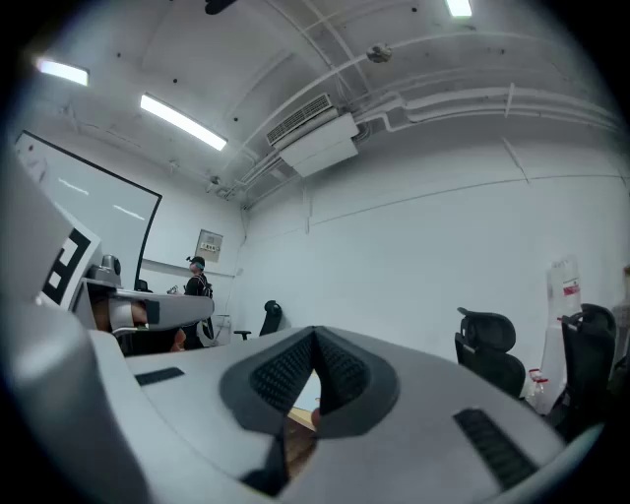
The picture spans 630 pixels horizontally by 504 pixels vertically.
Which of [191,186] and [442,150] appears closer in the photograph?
[442,150]

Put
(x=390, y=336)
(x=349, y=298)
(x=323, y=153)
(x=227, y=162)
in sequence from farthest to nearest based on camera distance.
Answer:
(x=227, y=162), (x=323, y=153), (x=349, y=298), (x=390, y=336)

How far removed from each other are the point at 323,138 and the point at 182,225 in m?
2.800

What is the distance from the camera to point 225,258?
9.263 ft

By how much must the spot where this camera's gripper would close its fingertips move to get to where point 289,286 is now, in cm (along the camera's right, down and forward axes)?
(-38.4, 44.3, 192.7)

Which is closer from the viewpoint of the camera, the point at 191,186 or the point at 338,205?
the point at 338,205

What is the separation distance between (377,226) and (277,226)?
1.724 metres

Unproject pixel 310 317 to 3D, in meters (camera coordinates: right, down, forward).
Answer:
(-0.088, 0.801, 1.718)

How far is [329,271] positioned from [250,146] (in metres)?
2.235

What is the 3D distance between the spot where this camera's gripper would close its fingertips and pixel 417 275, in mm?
1422

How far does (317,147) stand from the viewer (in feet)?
5.353

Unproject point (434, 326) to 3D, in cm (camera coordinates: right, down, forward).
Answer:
(98.5, 63.1, 98.6)

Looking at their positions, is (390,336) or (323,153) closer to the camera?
(390,336)

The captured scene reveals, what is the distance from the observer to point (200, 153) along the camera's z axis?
72.02 inches

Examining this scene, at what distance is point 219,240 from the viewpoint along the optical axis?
275.5 centimetres

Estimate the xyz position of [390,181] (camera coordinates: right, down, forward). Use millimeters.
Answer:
(855, -828, 1560)

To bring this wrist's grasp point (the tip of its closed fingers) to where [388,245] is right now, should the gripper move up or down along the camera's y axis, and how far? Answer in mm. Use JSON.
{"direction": "up", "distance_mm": 114}

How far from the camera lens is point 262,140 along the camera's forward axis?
1.869 m

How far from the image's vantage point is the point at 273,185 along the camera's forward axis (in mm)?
2796

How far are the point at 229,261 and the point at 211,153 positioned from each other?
2.098 m

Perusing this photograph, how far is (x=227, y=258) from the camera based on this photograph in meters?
2.863

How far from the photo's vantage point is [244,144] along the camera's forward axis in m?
1.621

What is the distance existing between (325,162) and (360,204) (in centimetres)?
78.9

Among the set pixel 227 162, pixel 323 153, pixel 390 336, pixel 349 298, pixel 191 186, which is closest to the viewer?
pixel 390 336

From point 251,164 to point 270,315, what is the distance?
2.507 metres

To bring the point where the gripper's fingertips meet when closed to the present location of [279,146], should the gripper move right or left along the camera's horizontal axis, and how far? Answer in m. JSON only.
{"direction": "left", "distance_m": 0.495}

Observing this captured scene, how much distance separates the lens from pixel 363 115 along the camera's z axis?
1231 mm
